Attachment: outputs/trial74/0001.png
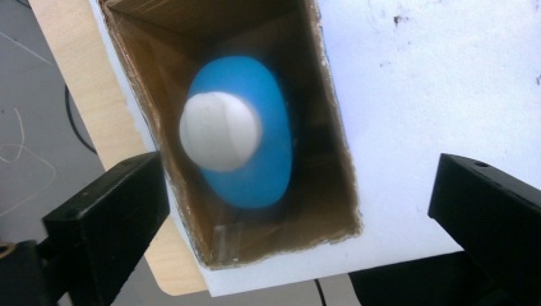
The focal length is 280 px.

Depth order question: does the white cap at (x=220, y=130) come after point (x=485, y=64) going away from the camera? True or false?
false
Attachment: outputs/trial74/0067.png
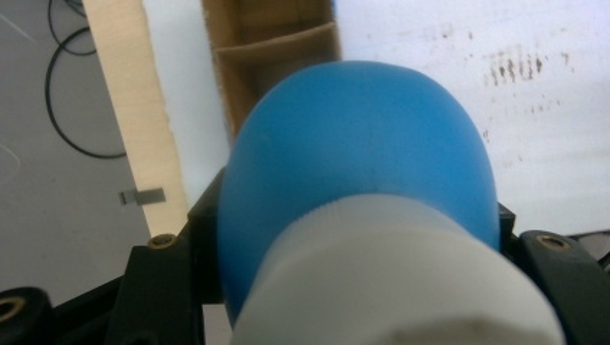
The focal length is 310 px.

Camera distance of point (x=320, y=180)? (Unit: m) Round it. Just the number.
0.08
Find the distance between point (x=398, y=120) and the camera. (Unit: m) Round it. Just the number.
0.09
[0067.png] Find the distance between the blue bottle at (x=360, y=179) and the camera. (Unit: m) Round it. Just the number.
0.08
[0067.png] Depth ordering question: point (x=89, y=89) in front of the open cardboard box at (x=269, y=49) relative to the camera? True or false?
false
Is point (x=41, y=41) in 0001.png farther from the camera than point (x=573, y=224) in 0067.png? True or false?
true
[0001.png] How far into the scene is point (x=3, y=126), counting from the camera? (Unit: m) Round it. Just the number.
1.19
